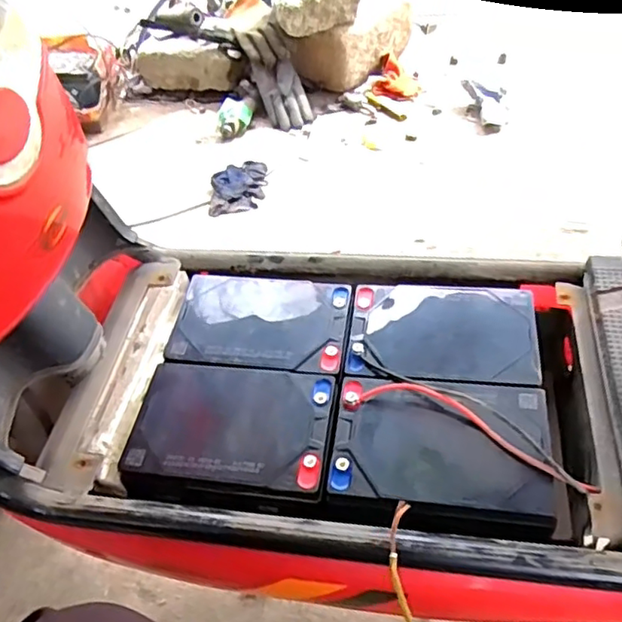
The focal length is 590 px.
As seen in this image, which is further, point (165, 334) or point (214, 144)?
point (214, 144)

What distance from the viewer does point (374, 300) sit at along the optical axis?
50.4cm

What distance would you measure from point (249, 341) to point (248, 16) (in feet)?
3.326

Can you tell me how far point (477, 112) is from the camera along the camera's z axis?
121.6 centimetres

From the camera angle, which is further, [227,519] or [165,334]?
[165,334]

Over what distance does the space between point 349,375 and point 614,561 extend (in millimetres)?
209

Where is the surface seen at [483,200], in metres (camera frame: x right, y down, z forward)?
(0.306, -0.196, 1.054)

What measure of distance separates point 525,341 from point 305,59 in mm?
979

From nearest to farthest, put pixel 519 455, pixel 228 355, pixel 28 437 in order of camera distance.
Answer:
pixel 519 455 → pixel 228 355 → pixel 28 437

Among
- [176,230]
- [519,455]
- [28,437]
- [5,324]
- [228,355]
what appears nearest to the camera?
[5,324]

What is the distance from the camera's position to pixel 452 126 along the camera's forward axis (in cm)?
122.0

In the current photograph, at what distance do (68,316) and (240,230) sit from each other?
2.066 ft

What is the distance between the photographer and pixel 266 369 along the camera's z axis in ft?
1.518

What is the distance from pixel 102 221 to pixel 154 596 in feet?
1.382

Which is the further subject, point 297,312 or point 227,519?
point 297,312

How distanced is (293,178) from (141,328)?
2.281 ft

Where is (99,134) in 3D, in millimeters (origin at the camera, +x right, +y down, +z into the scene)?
(-441, -367, 1230)

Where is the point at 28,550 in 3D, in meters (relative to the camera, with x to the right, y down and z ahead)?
(-0.329, 0.279, 0.689)

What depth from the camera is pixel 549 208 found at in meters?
1.009

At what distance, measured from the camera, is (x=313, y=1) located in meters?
1.133

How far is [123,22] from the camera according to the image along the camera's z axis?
1582mm

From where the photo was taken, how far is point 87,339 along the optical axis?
18.21 inches

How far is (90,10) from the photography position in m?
1.587
